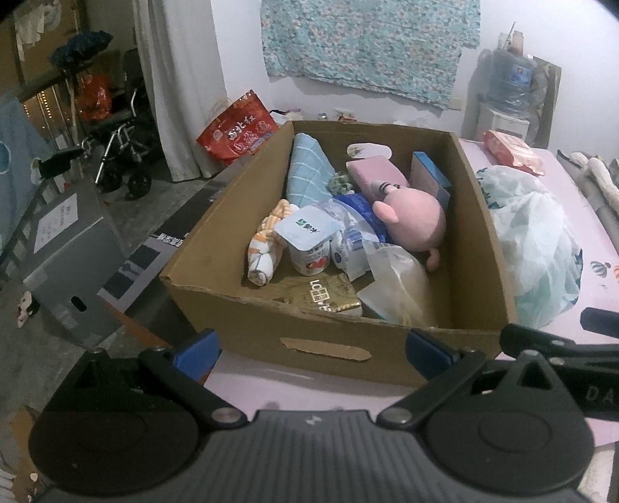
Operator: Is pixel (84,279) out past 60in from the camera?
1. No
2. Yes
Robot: 1.
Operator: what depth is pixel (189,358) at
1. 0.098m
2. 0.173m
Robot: 1.
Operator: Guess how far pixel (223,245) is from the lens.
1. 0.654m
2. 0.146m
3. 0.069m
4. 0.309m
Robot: 4.
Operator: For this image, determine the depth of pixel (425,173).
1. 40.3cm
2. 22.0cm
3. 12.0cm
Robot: 1.
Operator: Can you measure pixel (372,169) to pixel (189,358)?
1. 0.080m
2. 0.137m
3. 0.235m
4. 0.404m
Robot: 4.
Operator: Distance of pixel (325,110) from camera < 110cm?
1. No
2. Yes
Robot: 1.
